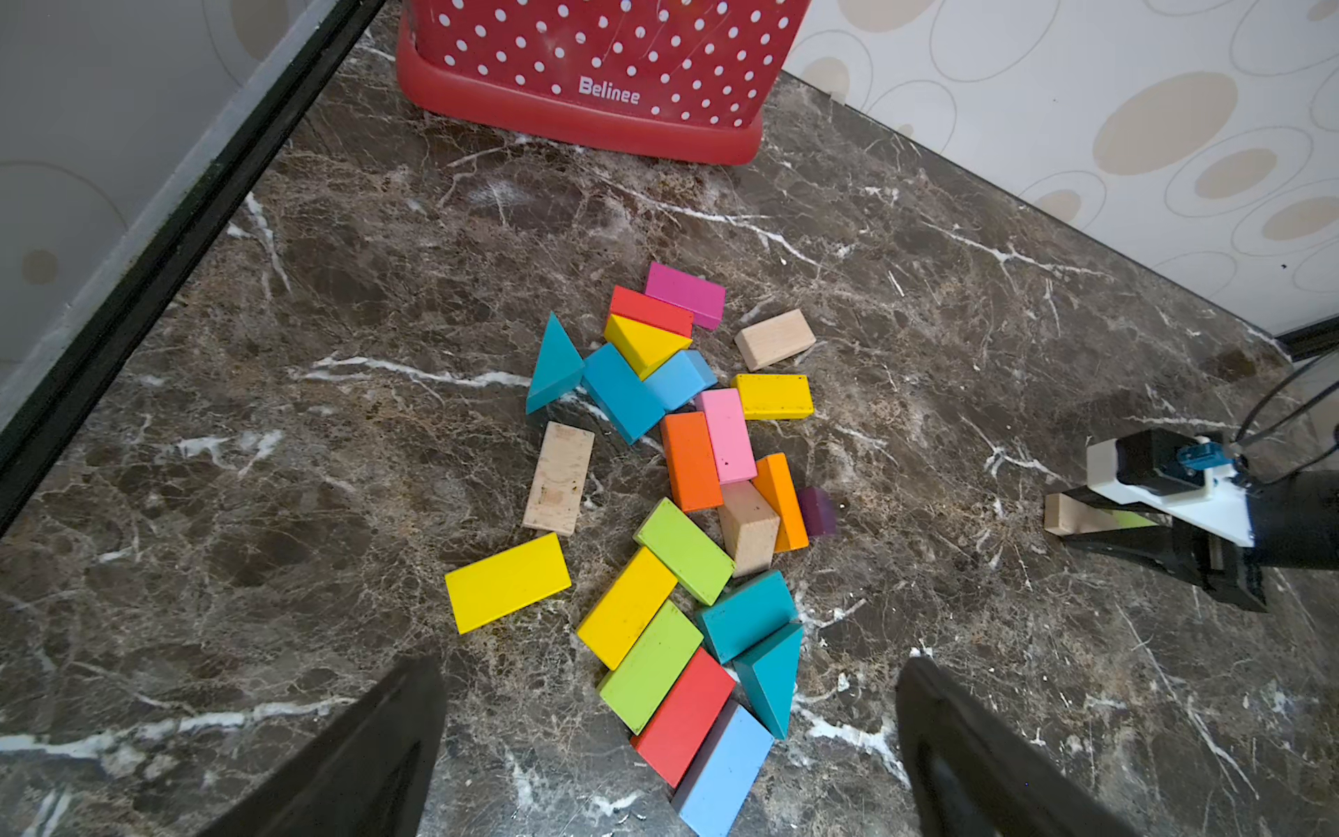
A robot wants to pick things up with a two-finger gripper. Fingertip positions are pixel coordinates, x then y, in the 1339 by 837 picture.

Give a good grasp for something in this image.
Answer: [[637, 403], [676, 315]]

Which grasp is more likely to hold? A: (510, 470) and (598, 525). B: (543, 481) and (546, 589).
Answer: A

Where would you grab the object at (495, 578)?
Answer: [[502, 506], [587, 561]]

